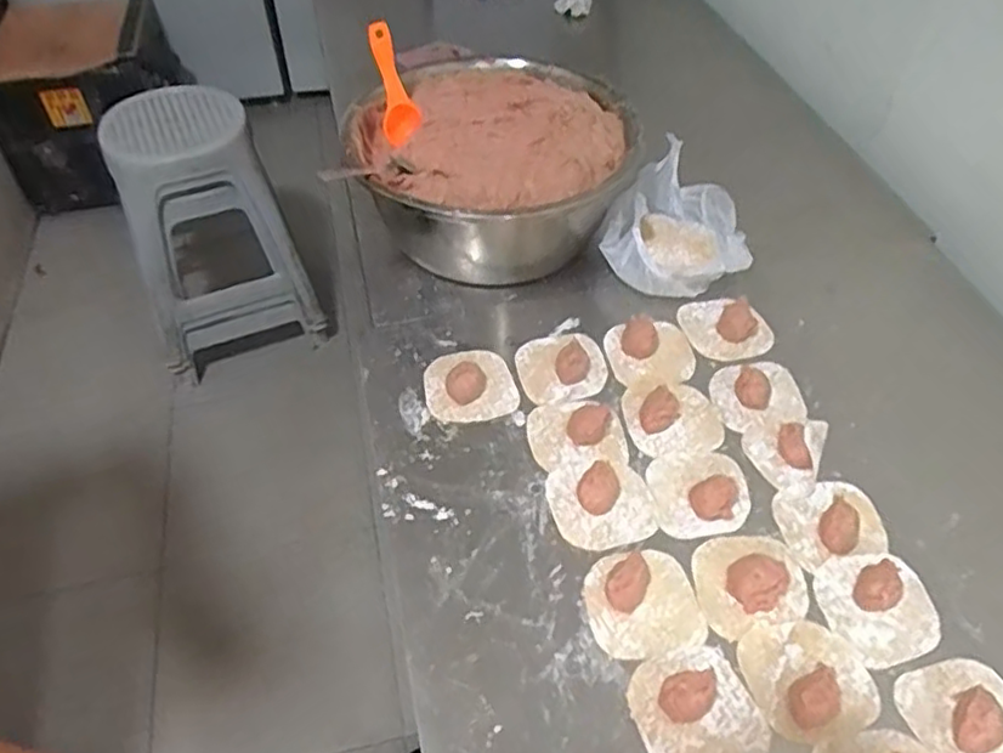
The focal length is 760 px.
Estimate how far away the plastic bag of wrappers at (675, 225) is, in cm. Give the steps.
Endpoints: (648, 164), (743, 271)
Physical size ~ 14.2 cm
Size in the image = sqrt((743 - 648)**2 + (271 - 164)**2) = 143 px
Depth = focal length * physical size / size in the image = 760 * 14.2 / 143 = 75.5 cm
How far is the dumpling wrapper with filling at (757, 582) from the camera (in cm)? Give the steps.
Endpoints: (697, 601), (800, 567)
Physical size ~ 7.7 cm
Size in the image = sqrt((800 - 697)**2 + (601 - 567)**2) = 108 px
Depth = focal length * physical size / size in the image = 760 * 7.7 / 108 = 54.2 cm
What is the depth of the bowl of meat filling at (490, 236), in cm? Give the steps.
Endpoints: (341, 144), (641, 144)
Physical size ~ 30.7 cm
Size in the image = 641 - 341 = 300 px
Depth = focal length * physical size / size in the image = 760 * 30.7 / 300 = 77.8 cm
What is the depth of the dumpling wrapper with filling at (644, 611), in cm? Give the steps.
Endpoints: (587, 616), (693, 589)
Physical size ~ 7.6 cm
Size in the image = sqrt((693 - 587)**2 + (616 - 589)**2) = 109 px
Depth = focal length * physical size / size in the image = 760 * 7.6 / 109 = 53.0 cm
